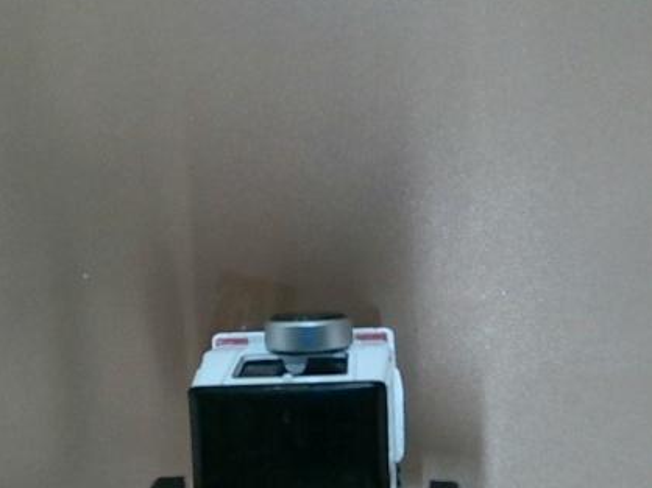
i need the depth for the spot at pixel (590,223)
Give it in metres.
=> 0.174
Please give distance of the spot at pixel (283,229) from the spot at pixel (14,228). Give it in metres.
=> 0.079
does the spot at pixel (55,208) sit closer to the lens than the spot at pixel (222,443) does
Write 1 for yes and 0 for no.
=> 0
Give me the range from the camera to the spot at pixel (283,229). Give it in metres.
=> 0.177
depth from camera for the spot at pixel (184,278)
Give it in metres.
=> 0.178
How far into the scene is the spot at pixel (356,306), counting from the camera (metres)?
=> 0.176
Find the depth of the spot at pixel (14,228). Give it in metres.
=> 0.181
